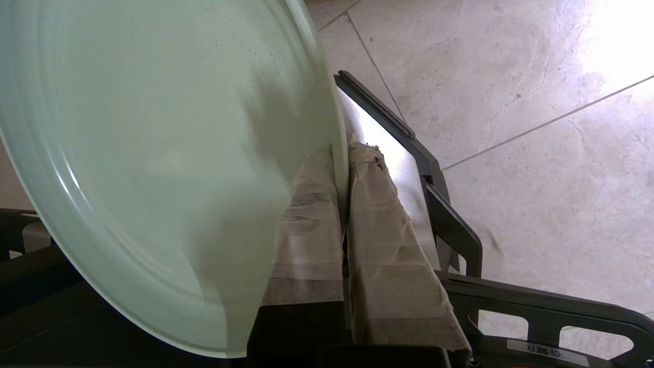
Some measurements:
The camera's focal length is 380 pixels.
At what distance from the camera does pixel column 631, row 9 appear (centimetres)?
50.7 cm
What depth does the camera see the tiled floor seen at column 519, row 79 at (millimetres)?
579 mm
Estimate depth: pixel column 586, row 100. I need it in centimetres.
55.2 cm
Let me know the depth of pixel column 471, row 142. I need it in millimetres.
628 mm
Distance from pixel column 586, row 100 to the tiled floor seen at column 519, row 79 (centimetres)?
9.4 cm
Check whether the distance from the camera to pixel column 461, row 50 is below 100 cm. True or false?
true
